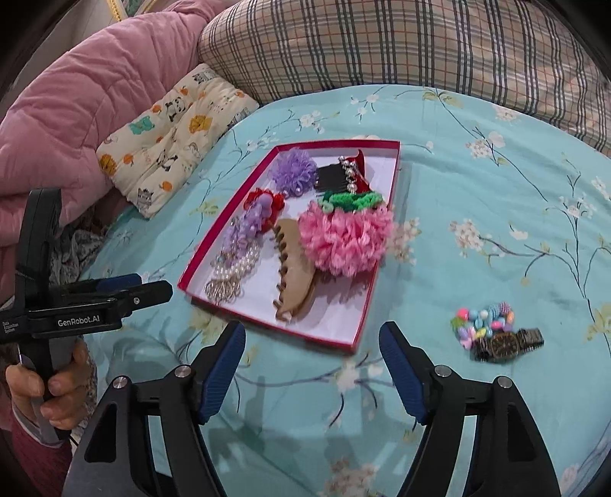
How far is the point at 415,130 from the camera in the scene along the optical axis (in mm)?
312

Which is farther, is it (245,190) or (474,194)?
(245,190)

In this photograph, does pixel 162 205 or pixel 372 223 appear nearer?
pixel 372 223

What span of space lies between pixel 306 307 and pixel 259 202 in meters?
0.139

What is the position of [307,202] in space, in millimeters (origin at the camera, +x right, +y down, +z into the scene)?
(-4, -79, 305)

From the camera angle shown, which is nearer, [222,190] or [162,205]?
[222,190]

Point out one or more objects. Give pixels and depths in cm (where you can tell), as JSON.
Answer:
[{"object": "red-rimmed box", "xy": [342, 313], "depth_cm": 20.5}, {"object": "dark wristwatch", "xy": [504, 346], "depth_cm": 13.8}, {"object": "green scrunchie", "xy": [351, 201], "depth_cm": 21.3}, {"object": "white cartoon-print pillow", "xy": [172, 138], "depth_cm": 46.6}, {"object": "coloured bead bracelet", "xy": [483, 323]}, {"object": "plaid blanket", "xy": [401, 42]}]

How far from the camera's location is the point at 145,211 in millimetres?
435

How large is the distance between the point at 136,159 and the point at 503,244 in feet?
2.210

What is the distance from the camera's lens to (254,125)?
1.541ft

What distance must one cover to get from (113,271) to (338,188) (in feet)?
1.546

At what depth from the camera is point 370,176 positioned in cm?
29.9

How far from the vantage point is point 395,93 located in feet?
1.143

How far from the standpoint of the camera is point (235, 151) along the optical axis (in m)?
0.451

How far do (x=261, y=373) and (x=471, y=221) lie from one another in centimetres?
27.1

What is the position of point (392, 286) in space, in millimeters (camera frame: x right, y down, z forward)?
(76, 22, 207)

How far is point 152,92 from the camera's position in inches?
15.04

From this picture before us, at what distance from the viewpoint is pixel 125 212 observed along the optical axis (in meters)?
0.477
